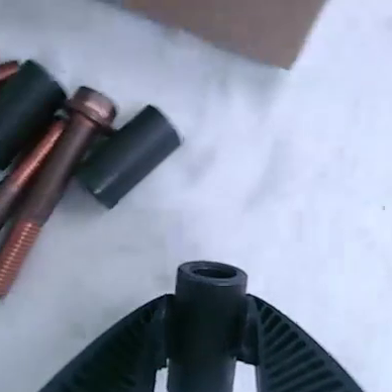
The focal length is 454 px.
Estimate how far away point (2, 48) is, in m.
0.171
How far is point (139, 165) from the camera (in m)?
0.149
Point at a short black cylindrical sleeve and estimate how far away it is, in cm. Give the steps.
Pixel: (207, 334)
Edge pixels: (168, 329), (242, 340)
Apparent span = √((242 − 168)² + (340 − 329)²) = 75 px
True span ≈ 2.0 cm
Depth = focal length × true span / apparent span = 454 × 2.0 / 75 = 12.1 cm
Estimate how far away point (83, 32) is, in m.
0.175
